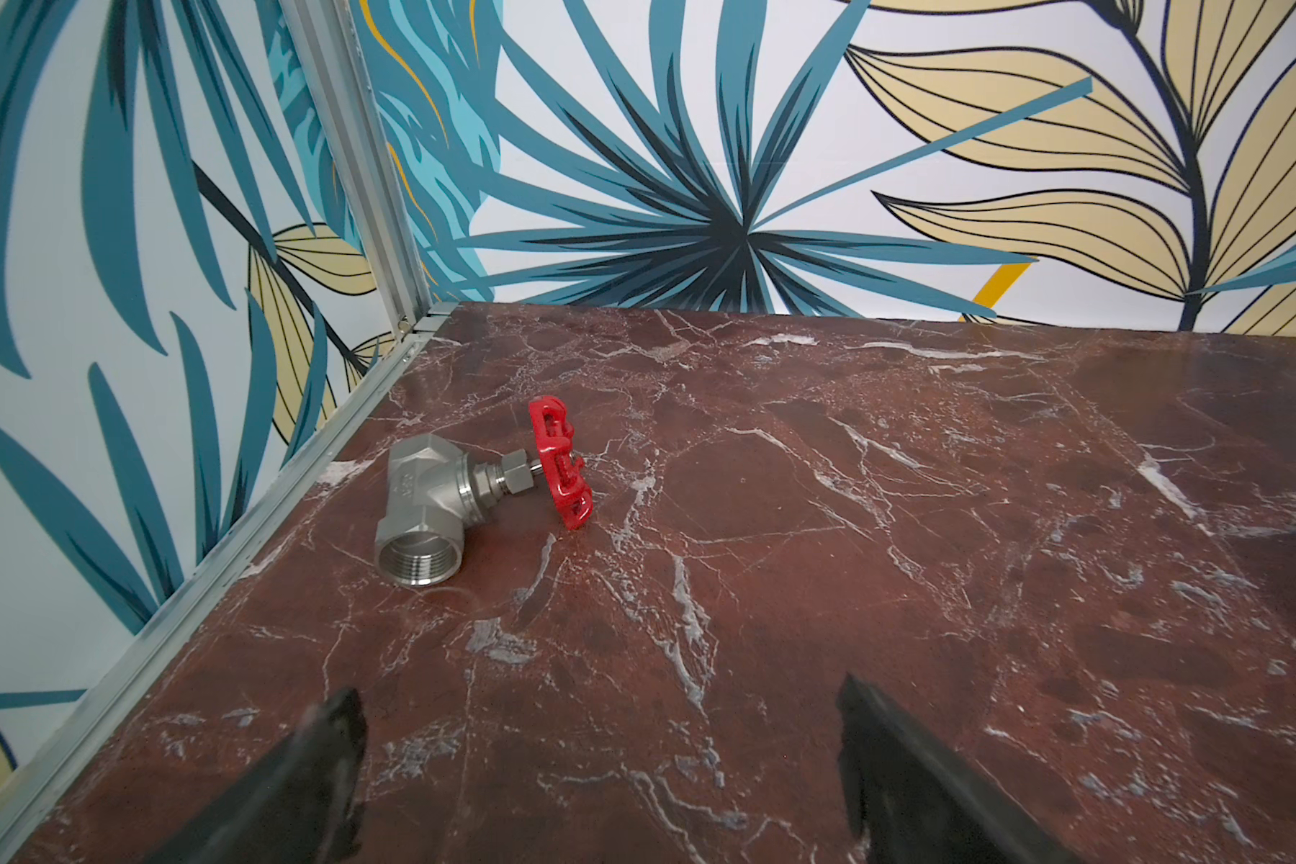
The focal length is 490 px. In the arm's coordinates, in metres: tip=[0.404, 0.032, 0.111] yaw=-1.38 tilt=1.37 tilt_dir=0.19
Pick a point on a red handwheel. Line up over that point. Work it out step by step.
Red handwheel: pixel (575, 506)
Spot straight below the gripper: (606, 853)
Offset right in the image ≈ -0.014 m
Offset up in the image ≈ 0.118 m
Image right, in the arm's axes = (cos(yaw), sin(yaw)) = (cos(-1.38), sin(-1.38)) = (0.190, -0.982)
Image up, in the arm's axes = (-sin(yaw), cos(yaw)) = (0.982, 0.190)
Move = offset right × image right + offset up × image up = -0.014 × (0.190, -0.982) + 0.118 × (0.982, 0.190) = (0.113, 0.036) m
Target = tip + move = (0.404, 0.032) + (0.113, 0.036) = (0.517, 0.068) m
Distance to move = √(0.113² + 0.036²) = 0.119 m
Lined up before moving (within 0.02 m)? 0.119 ≥ 0.02, so no
